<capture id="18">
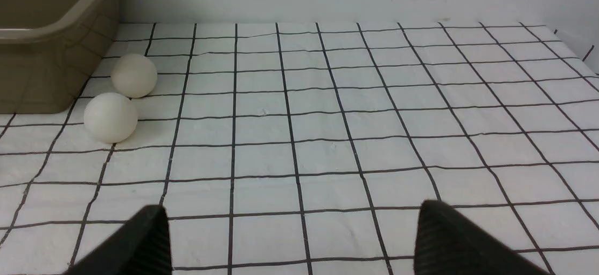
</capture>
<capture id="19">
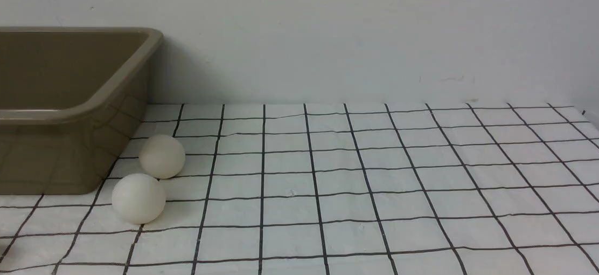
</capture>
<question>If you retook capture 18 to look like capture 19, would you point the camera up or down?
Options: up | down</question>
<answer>up</answer>
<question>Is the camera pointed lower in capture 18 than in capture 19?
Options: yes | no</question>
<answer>yes</answer>
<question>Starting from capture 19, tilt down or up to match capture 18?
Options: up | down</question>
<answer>down</answer>
